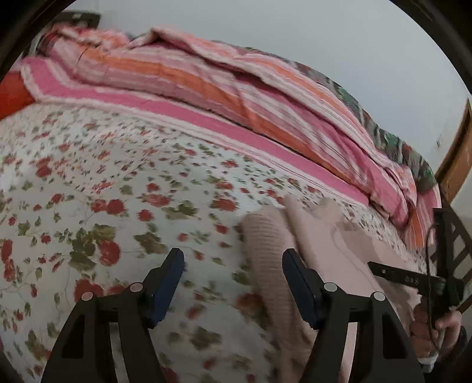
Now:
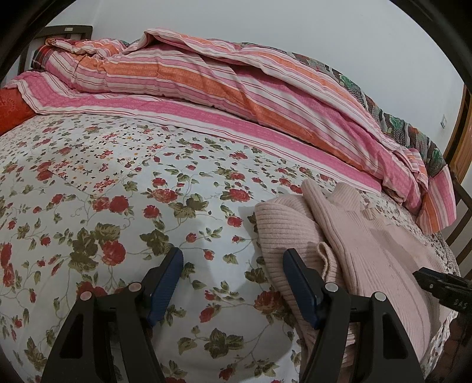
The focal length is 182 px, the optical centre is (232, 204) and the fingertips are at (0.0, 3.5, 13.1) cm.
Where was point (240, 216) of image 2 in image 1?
[227, 225]
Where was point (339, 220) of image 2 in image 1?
[317, 234]
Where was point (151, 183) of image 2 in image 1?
[146, 188]
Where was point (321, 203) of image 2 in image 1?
[300, 218]
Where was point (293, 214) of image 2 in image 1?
[275, 224]
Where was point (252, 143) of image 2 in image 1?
[244, 152]
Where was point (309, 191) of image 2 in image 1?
[290, 206]
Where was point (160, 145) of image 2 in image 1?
[156, 149]
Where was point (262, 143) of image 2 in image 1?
[254, 152]
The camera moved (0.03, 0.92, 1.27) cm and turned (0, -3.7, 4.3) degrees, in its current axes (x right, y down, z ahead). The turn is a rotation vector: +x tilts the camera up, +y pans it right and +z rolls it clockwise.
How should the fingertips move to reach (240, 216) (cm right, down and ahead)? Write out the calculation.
Match in image 1: (227, 225)
Lens distortion: small
Without the rotation = (227, 225) rotated by (0, 3.7, -4.3) degrees = (240, 225)
Shift in y = 225 - 216 = 9 px, too small to triangulate
Estimated depth: about 15.8 cm
Right of the camera = (x - centre x) * depth / focal length = (240 - 232) * 15.8 / 182 = 0.7 cm
Down from the camera = (y - centre y) * depth / focal length = (216 - 204) * 15.8 / 182 = 1.0 cm
Offset = (right, down, depth) - fingertips = (0.7, 1.0, 15.8) - (0.0, 3.5, 13.1) = (0.7, -2.5, 2.7) cm
Would the fingertips close on that exact spot? no
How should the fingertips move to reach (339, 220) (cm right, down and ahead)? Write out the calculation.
Match in image 1: (317, 234)
Lens distortion: too large to triangulate
Estimated depth: about 14.7 cm
Right of the camera: about 9.8 cm
Down from the camera: about 1.4 cm
Offset = (right, down, depth) - fingertips = (9.8, 1.4, 14.7) - (0.0, 3.5, 13.1) = (9.8, -2.1, 1.6) cm
Would the fingertips close on that exact spot? no
